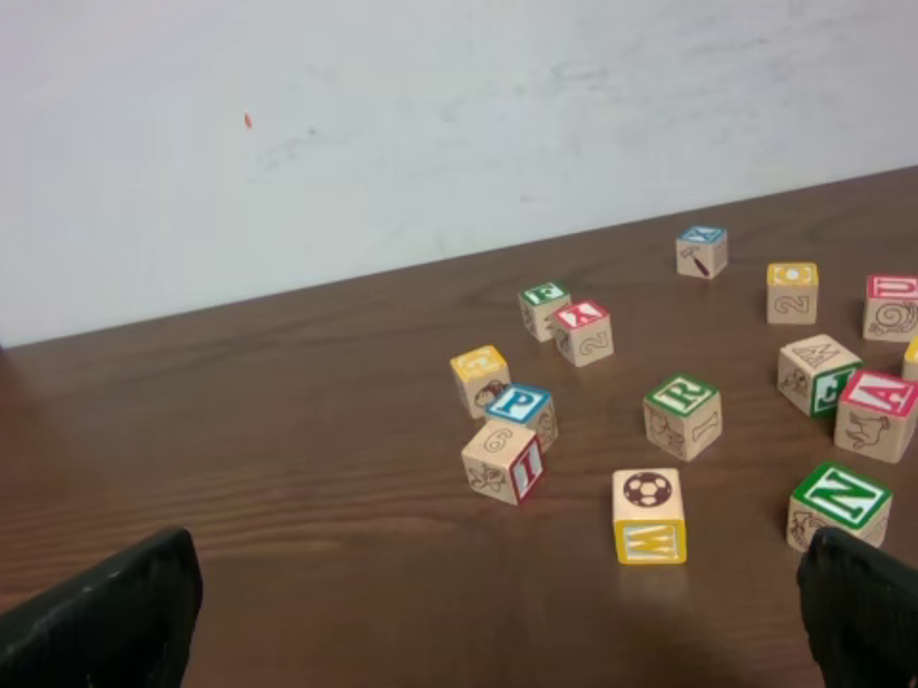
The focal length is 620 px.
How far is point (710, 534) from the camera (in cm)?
28.8
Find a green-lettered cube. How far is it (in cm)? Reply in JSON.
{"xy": [840, 499], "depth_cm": 25.3}
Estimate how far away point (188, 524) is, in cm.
36.5
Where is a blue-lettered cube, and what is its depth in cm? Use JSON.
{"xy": [521, 408], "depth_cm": 34.5}
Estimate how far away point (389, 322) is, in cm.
53.4
